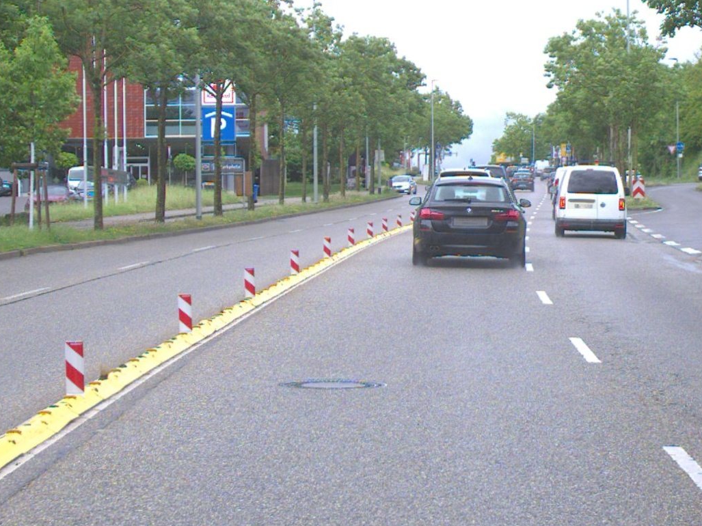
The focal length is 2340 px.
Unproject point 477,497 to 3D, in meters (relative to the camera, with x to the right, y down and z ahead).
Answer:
(0.60, 1.10, 11.05)

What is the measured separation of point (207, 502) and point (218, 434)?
2812 mm

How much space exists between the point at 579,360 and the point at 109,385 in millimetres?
5308

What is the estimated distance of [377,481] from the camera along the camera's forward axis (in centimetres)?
1149

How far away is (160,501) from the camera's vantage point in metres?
10.9

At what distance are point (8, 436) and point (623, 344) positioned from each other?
28.2 feet

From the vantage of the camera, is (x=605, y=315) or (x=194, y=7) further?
(x=194, y=7)

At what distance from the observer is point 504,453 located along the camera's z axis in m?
13.0

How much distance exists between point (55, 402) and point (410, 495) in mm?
4898

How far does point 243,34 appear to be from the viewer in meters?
68.7

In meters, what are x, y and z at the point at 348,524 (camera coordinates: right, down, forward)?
(-0.01, 1.13, 10.21)

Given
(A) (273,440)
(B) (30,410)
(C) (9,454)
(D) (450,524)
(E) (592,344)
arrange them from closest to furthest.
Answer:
(D) (450,524) < (C) (9,454) < (A) (273,440) < (B) (30,410) < (E) (592,344)

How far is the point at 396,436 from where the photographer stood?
44.7 feet

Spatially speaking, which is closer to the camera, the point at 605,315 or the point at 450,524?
the point at 450,524

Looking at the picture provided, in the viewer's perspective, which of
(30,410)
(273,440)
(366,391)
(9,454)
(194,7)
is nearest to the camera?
(9,454)

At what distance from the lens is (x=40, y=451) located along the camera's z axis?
1253cm

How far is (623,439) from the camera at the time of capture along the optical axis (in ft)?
43.9

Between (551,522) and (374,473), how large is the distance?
5.92ft

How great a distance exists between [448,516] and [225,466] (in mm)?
2056

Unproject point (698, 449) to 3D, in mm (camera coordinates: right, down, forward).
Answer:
(1934, 1032, 13039)

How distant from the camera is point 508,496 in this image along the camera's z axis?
36.3 feet

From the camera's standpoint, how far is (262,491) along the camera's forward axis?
436 inches

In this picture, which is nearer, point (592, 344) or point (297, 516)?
point (297, 516)
